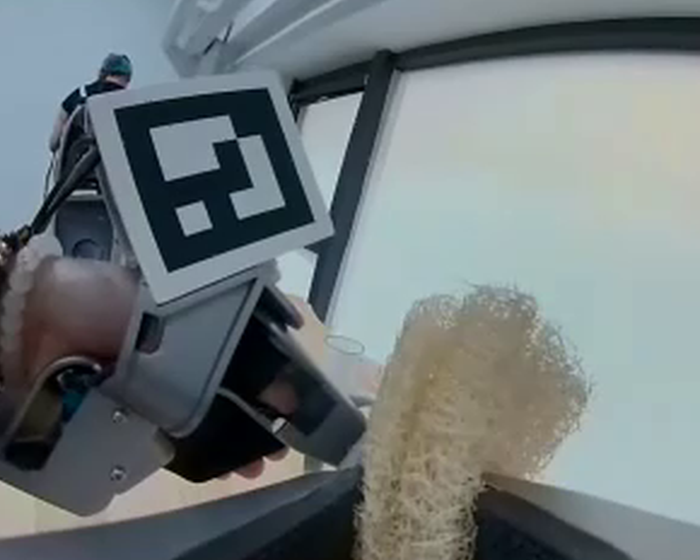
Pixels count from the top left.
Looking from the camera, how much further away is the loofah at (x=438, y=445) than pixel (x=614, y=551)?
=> 4.4cm
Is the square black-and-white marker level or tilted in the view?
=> The square marker is tilted.
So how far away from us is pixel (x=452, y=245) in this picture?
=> 114.4cm
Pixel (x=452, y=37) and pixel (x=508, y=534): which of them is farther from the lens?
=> pixel (x=452, y=37)
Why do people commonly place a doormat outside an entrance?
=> People place a doormat there so that dirt and moisture can be wiped from shoes before entering.
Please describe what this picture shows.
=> The picture shows a beige loofah between the jaws at the bottom of the view, with a hand-held grey device bearing a square marker to the left, a person in the background and a large bright panel behind.
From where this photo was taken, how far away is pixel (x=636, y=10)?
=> 63.4cm
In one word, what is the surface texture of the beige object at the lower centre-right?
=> Fibrous
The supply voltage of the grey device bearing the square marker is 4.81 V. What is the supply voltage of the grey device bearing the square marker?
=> The supply voltage of the device is 4.81 V.
